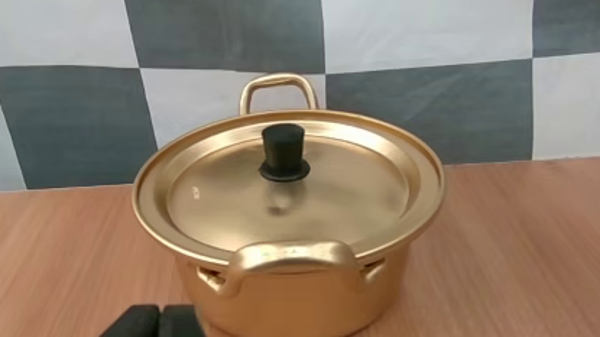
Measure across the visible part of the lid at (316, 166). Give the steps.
Actual size ≈ 16.8 cm
Edge pixels: (139, 174), (440, 162)
Size in the image = √((440 − 139)² + (174 − 162)²) = 301 px
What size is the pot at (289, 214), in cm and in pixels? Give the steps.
Actual size ≈ 15.6 cm
Edge pixels: (159, 150), (402, 275)
Size in the image = √((402 − 159)² + (275 − 150)²) = 273 px
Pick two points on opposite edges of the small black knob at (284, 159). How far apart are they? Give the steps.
Actual size ≈ 3.1 cm
Edge pixels: (284, 123), (284, 181)
Size in the image = 181 − 123 = 58 px
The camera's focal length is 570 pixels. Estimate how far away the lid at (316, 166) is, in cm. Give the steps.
Distance from the camera = focal length × actual size ÷ size in the image = 570 × 16.8 ÷ 301 = 31.8 cm
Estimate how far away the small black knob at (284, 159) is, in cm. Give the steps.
Distance from the camera = focal length × actual size ÷ size in the image = 570 × 3.1 ÷ 58 = 30.5 cm
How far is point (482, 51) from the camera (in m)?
0.43
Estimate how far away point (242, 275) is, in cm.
23.7
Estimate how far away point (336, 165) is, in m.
0.32
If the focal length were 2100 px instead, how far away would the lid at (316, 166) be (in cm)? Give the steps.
Distance from the camera = focal length × actual size ÷ size in the image = 2100 × 16.8 ÷ 301 = 117.2 cm
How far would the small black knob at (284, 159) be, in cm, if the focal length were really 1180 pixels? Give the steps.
Distance from the camera = focal length × actual size ÷ size in the image = 1180 × 3.1 ÷ 58 = 63.1 cm
